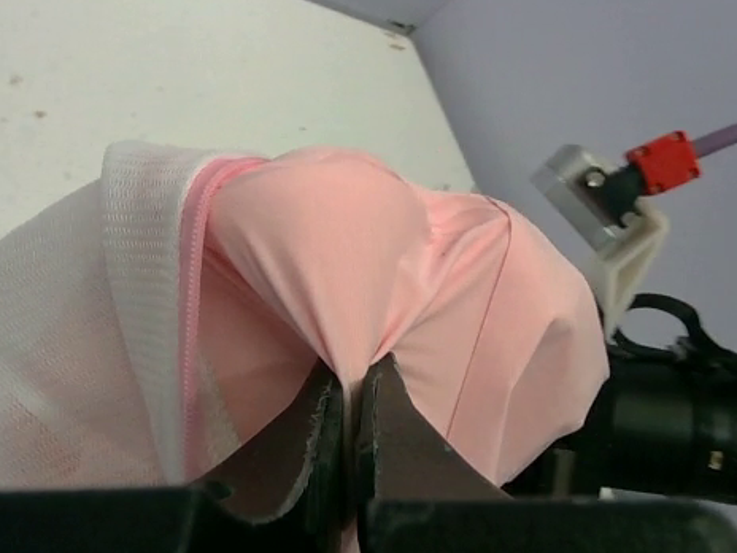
Input: How far off is the spot at pixel [267, 485] from whoever took this picture, in inches? Answer in JSON.
Output: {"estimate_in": 3.1}
Input: Which one's nearer, the spot at pixel [280, 127] or the spot at pixel [432, 514]? Answer in JSON.
Output: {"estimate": "spot at pixel [432, 514]"}
Input: the spot at pixel [332, 34] or the spot at pixel [267, 88] nearer to camera
Answer in JSON.
Output: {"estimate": "spot at pixel [267, 88]"}
